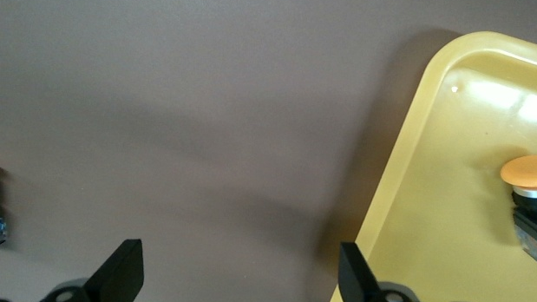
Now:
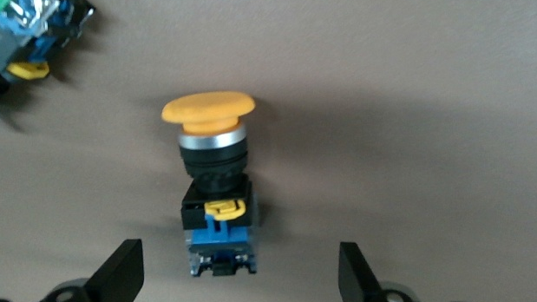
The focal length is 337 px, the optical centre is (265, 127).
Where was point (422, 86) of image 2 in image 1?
[87, 175]
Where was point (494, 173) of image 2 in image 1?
[130, 229]
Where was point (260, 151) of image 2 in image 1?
[6, 195]
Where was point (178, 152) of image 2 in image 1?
out of view
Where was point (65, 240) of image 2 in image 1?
out of view
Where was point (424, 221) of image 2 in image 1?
[95, 249]
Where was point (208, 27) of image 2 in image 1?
out of view
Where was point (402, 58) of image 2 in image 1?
[76, 160]
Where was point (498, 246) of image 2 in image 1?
hidden
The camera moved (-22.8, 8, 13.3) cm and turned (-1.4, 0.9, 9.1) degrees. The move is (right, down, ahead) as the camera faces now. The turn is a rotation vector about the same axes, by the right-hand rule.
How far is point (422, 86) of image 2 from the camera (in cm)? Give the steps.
In image 1: (87, 175)
Lens distortion: small
Without the rotation = (87, 175) rotated by (1.4, -0.9, -9.1) degrees = (90, 195)
Shift in x = 90 − 422 = -332 px
Pixels from centre = 90 − 265 = -175 px
Depth = (focal length × move right − pixels from centre × move ahead) / shift = (337 × (-22.8) − (-175) × 13.3) / (-332) = (-7683.6 − (-2327.5)) / (-332) = -5356.1 / (-332) = 16.1 cm
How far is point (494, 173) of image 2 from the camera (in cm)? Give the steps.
In image 1: (130, 229)
Lens distortion: small
Without the rotation = (130, 229) rotated by (1.4, -0.9, -9.1) degrees = (142, 241)
Shift in x = 142 − 494 = -352 px
Pixels from centre = 142 − 265 = -123 px
Depth = (focal length × move right − pixels from centre × move ahead) / shift = (337 × (-22.8) − (-123) × 13.3) / (-352) = (-7683.6 − (-1635.9)) / (-352) = -6047.7 / (-352) = 17.2 cm
